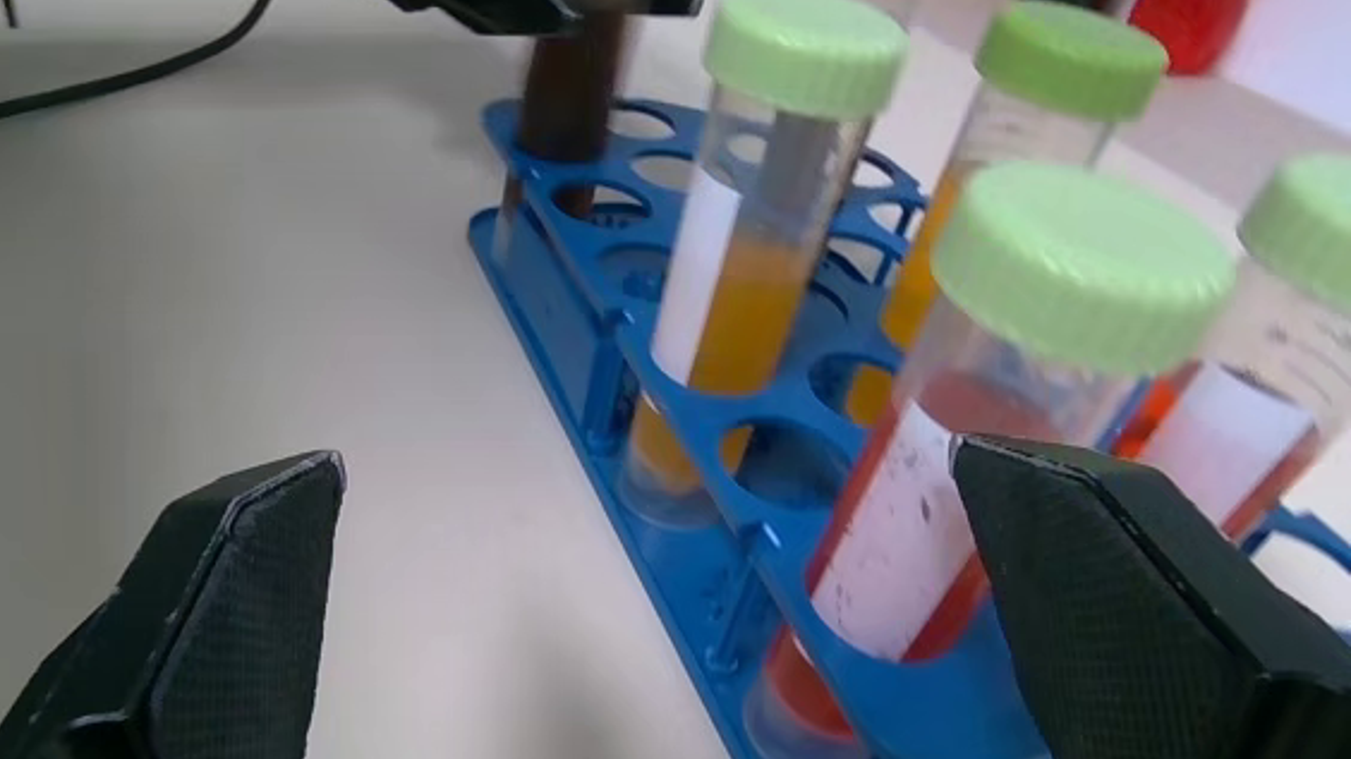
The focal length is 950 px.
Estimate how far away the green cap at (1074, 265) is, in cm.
11.0
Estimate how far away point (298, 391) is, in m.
0.236
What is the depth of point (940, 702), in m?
0.151
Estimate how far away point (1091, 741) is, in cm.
7.7
